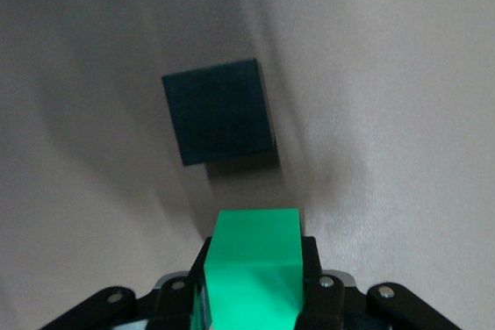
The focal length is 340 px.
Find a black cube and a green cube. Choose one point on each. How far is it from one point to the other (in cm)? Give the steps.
Black cube: at (219, 111), depth ≈ 11.4 cm
Green cube: at (254, 269), depth ≈ 12.0 cm
Difference across the image ≈ 5.7 cm
Depth difference = 12.0 - 11.4 = 0.6 cm
Total distance = √(difference across the image² + depth difference²) = √(5.7² + 0.6²) = 5.7 cm
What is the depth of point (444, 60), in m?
0.153
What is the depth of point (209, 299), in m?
0.122
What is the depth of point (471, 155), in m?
0.160
